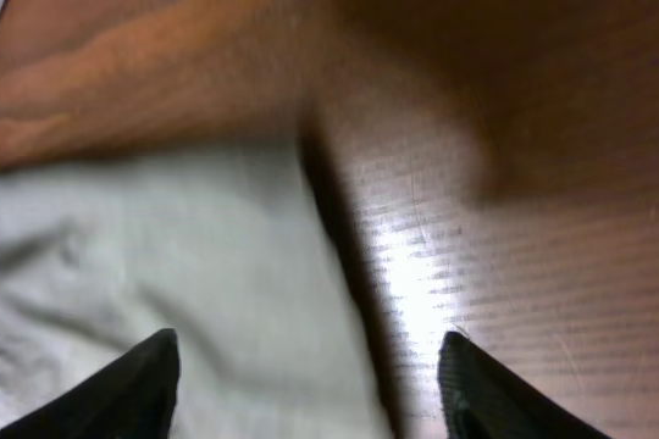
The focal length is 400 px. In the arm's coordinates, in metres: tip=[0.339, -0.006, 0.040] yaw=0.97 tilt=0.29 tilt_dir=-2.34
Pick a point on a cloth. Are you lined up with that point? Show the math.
Cloth: at (84, 255)
Going straight down, the gripper lands at: (353, 260)
Error right in the image ~ -0.137 m
Error up in the image ~ -0.023 m
Image right, in the arm's axes = (cos(yaw), sin(yaw)) = (cos(0.97), sin(0.97)) = (0.565, 0.825)
Image up, in the arm's axes = (-sin(yaw), cos(yaw)) = (-0.825, 0.565)
Move = error right * image right + error up * image up = -0.137 * (0.565, 0.825) + (-0.023) * (-0.825, 0.565) = (-0.058, -0.126) m
Target = tip + move = (0.339, -0.006) + (-0.058, -0.126) = (0.281, -0.132) m
Distance to move = sqrt((-0.058)**2 + (-0.126)**2) = 0.139 m
Lined up (within 0.02 m)? 0.139 >= 0.02, so no
